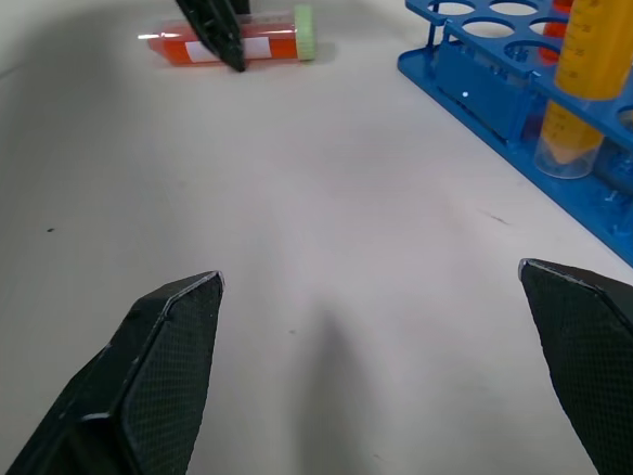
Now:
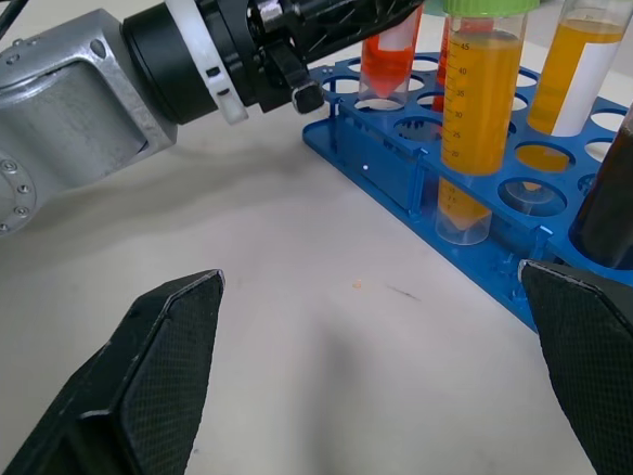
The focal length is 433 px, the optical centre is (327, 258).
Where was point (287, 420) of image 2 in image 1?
[377, 317]
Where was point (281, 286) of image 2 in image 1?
[372, 201]
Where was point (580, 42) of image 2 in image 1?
out of view
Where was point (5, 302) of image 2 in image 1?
[119, 190]
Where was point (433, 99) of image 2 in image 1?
[545, 25]
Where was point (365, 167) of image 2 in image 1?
[465, 94]
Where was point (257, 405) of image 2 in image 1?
[349, 300]
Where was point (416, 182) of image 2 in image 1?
[521, 109]
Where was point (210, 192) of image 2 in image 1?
[304, 110]
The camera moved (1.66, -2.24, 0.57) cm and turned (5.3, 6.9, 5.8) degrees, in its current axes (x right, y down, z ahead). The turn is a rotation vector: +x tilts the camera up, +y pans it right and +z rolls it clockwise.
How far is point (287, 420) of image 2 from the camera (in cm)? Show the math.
In image 1: (377, 317)
Lens distortion: small
Without the rotation = (377, 317) rotated by (-5.3, -6.9, -5.8) degrees = (333, 355)
Shift in y = 355 − 420 = -65 px
Pixels from centre = 355 − 258 = 97 px
Depth = (focal length × move down − pixels from centre × move ahead) ÷ shift = (433 × (-2.24) − 97 × 0.57) ÷ (-65) = (-969.92 − 55.29) ÷ (-65) = -1025.21 ÷ (-65) = 15.8 cm
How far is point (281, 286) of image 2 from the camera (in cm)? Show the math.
In image 1: (372, 201)
Lens distortion: small
Without the rotation = (372, 201) rotated by (-5.3, -6.9, -5.8) degrees = (316, 240)
Shift in y = 240 − 286 = -46 px
Pixels from centre = 240 − 258 = -18 px
Depth = (focal length × move down − pixels from centre × move ahead) ÷ shift = (433 × (-2.24) − (-18) × 0.57) ÷ (-46) = (-969.92 − (-10.26)) ÷ (-46) = -959.66 ÷ (-46) = 20.9 cm
